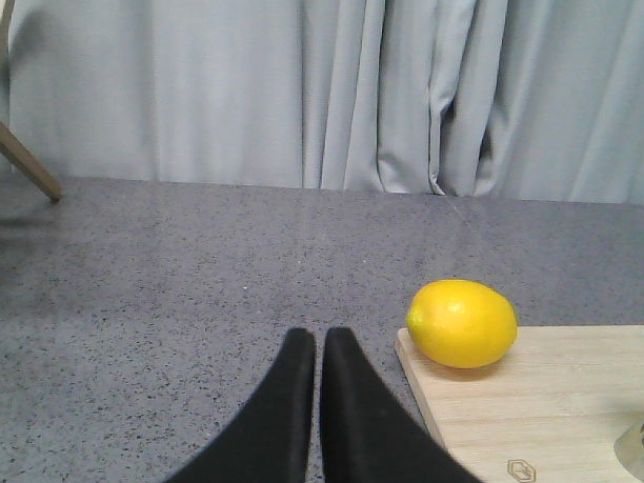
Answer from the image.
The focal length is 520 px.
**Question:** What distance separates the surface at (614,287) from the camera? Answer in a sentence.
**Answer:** The surface at (614,287) appears at a camera distance of 0.571 metres.

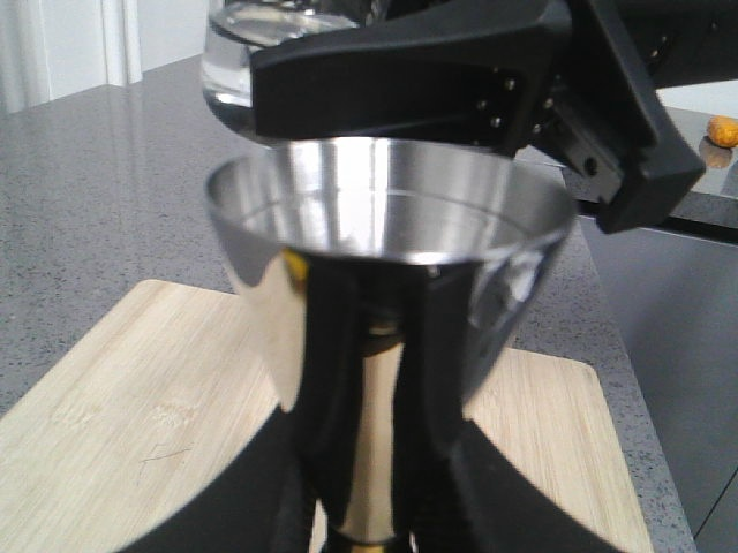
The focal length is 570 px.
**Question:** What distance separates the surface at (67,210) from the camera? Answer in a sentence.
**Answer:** The surface at (67,210) appears at a camera distance of 0.462 metres.

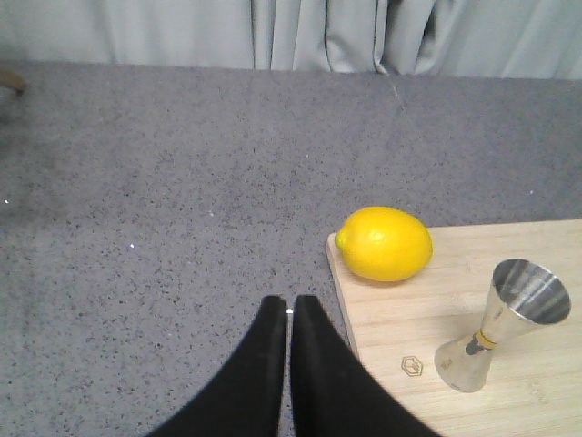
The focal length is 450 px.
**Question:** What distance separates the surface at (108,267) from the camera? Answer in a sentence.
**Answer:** The surface at (108,267) appears at a camera distance of 0.413 metres.

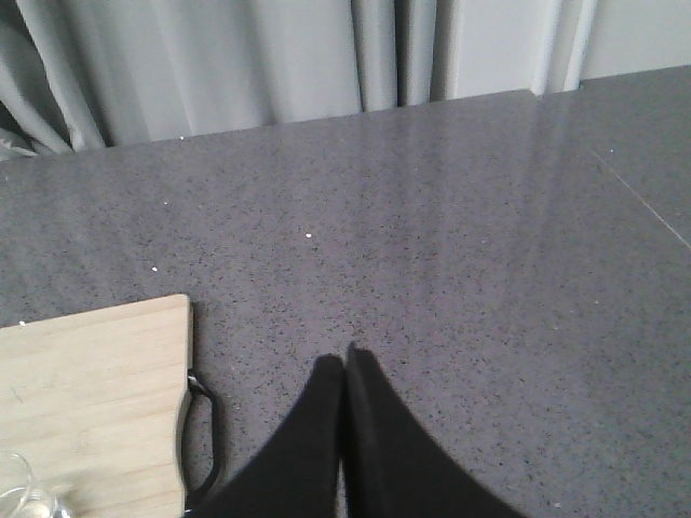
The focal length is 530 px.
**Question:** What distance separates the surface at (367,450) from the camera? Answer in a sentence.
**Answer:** The surface at (367,450) appears at a camera distance of 0.077 metres.

